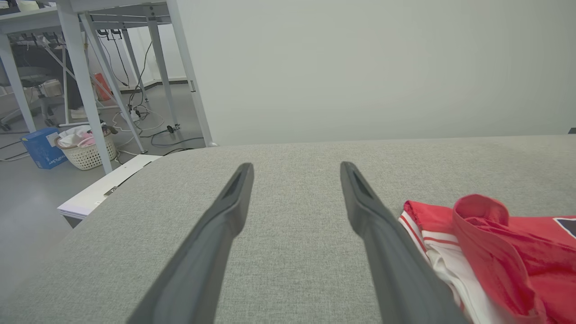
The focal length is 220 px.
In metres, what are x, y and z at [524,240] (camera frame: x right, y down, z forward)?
(0.191, 0.071, 0.167)

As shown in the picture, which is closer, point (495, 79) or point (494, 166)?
point (494, 166)

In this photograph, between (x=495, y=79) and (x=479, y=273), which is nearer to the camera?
(x=479, y=273)

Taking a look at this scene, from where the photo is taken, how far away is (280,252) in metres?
0.240

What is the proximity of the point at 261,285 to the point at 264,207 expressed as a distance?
105 mm

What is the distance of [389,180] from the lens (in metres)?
0.327

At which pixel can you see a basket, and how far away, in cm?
(87,150), 113.5 cm

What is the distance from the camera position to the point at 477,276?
179 mm

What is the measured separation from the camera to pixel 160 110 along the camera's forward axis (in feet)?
6.727

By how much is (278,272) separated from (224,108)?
23.12 inches

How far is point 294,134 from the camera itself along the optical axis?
0.725m

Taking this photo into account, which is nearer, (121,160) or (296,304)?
(296,304)

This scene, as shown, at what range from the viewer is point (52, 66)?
181.6 cm

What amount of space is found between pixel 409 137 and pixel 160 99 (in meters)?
2.531

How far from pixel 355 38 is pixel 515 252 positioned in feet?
1.813

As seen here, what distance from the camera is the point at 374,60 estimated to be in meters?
0.582

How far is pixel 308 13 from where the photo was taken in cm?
54.3

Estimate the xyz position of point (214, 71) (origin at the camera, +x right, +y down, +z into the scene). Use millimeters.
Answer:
(-219, -245, 647)
